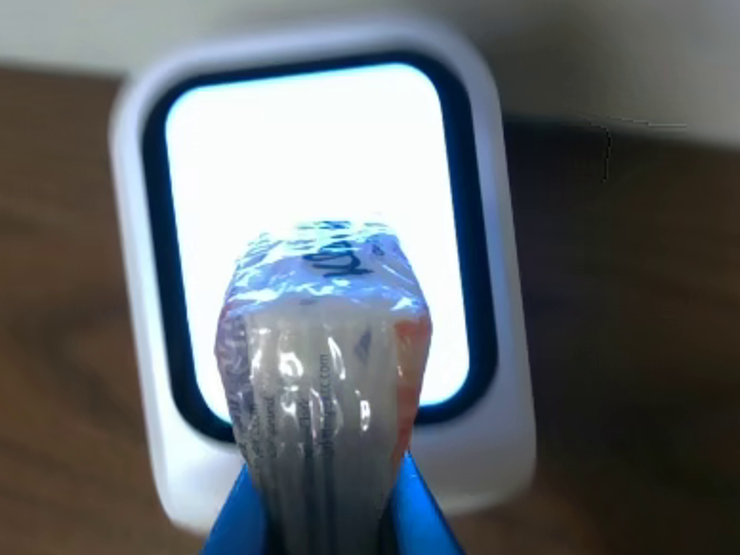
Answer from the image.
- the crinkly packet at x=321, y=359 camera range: 69 mm
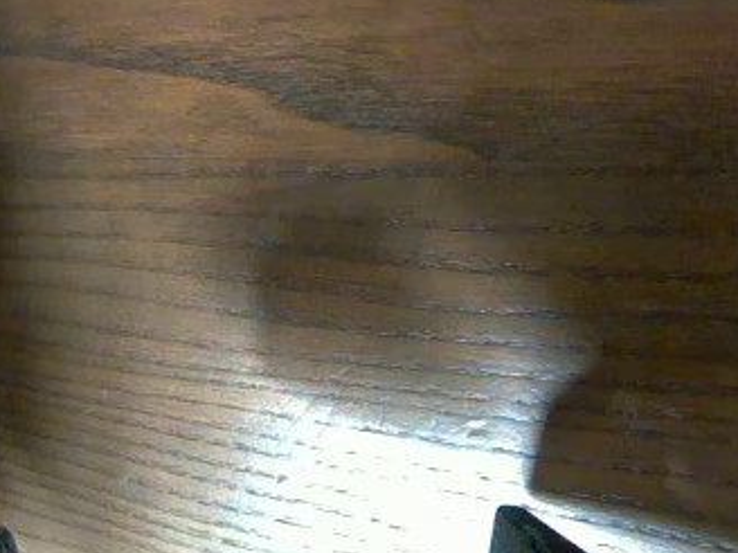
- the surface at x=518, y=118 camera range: 103 mm
